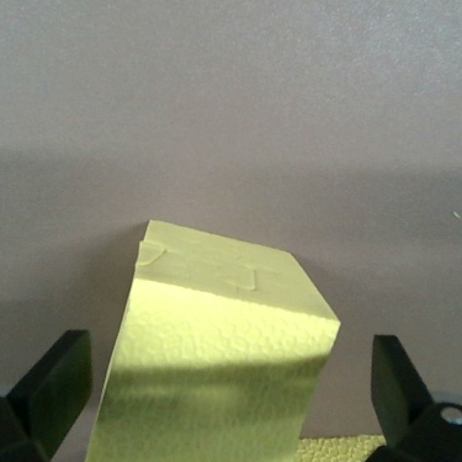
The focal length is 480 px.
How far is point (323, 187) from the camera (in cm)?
19.4
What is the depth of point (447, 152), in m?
0.200
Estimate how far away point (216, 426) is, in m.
0.134
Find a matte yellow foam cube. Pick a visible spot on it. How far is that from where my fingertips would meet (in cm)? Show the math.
Where the fingertips would meet: at (232, 358), depth ≈ 16.4 cm
Matte yellow foam cube: at (227, 333), depth ≈ 13.0 cm
Ahead = object depth − fingertip depth = 13.0 − 16.4 = -3.4 cm
Right of the fingertips ≈ 0.1 cm
Down from the fingertips ≈ -2.0 cm
Distance = √(ahead² + right² + down²) = √((-3.4)² + 0.1² + (-2.0)²) = 3.9 cm
